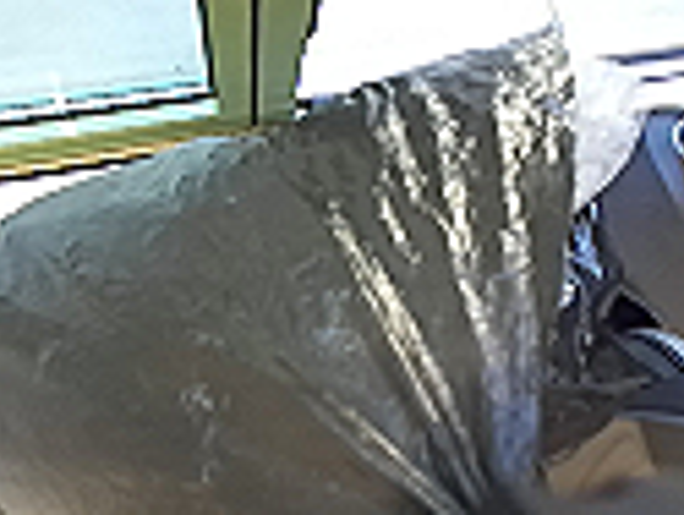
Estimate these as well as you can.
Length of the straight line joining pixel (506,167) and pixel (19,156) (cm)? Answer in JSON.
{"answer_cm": 81.1}
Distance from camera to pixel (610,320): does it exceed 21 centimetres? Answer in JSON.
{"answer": true}
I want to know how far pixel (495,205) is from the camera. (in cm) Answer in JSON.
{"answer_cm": 13.9}
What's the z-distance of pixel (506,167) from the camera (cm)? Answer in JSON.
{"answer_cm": 14.2}
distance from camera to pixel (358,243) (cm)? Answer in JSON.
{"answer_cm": 14.5}
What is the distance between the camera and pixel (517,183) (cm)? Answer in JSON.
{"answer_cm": 13.9}
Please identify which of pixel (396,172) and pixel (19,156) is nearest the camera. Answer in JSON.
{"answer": "pixel (396,172)"}
